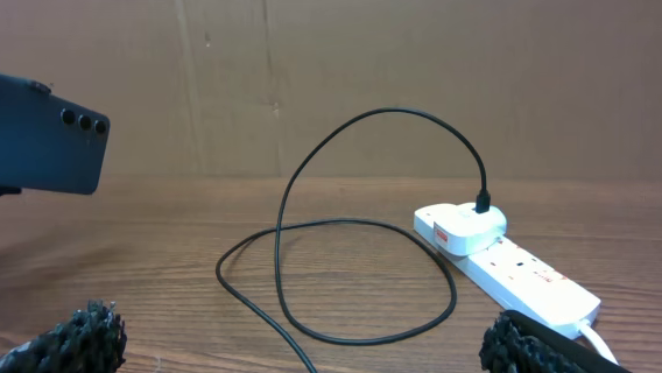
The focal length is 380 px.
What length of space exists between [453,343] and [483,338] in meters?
0.026

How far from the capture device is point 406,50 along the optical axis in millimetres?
553

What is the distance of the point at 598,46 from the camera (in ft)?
1.708

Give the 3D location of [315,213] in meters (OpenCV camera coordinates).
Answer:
(-0.022, 0.038, 0.529)

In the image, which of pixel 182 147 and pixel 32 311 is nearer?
pixel 32 311

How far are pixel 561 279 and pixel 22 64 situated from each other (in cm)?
85.6

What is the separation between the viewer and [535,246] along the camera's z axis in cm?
43.6

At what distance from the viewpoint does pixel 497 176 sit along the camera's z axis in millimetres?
610

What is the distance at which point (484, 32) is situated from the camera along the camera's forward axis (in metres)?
0.531

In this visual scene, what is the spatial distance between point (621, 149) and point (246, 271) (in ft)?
1.842

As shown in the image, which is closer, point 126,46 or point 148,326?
point 148,326

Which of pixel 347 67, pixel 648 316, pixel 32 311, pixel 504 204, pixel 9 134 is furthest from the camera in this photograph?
pixel 347 67

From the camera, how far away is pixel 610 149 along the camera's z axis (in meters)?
0.573

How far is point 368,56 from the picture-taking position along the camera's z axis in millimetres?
563

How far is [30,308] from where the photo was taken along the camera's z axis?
1.220 ft

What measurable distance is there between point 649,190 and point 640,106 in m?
0.118

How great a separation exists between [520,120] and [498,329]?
21.56 inches

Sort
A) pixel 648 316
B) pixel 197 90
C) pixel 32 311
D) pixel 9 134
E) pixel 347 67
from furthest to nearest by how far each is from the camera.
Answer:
pixel 197 90, pixel 347 67, pixel 32 311, pixel 648 316, pixel 9 134

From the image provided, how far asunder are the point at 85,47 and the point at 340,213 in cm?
50.9

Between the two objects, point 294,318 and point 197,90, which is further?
point 197,90

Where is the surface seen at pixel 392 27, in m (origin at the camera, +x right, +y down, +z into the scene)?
(0.087, -0.226, 0.543)

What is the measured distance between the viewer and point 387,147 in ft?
2.012

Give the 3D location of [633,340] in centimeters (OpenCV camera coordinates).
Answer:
(24.3, 12.5, 31.3)
